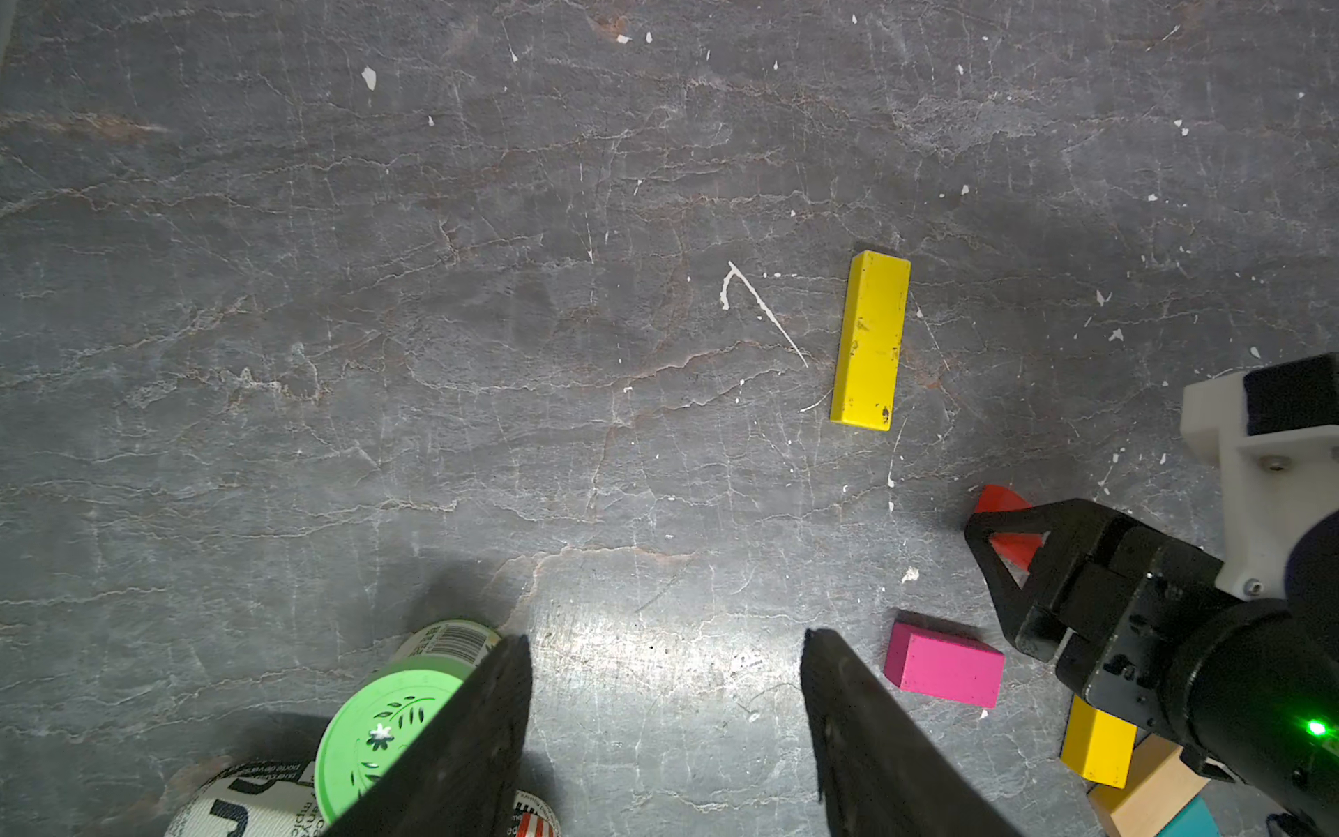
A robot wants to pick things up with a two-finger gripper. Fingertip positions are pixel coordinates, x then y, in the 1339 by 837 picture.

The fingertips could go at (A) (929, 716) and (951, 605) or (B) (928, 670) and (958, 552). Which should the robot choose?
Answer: A

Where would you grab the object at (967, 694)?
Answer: [[930, 709], [947, 611]]

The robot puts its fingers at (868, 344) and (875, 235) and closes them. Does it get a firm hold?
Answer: No

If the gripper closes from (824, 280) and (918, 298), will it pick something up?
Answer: Yes

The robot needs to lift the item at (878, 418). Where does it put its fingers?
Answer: [[822, 334], [905, 354]]

